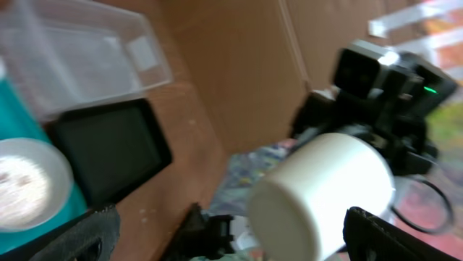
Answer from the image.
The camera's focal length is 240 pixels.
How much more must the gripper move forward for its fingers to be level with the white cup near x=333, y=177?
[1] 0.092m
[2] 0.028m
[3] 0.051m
3

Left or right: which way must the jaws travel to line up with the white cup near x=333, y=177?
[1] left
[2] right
2

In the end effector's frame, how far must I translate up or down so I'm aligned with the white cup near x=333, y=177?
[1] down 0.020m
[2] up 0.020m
1

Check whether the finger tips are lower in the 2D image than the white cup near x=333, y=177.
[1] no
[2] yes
2

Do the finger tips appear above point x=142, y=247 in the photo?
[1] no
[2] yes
2

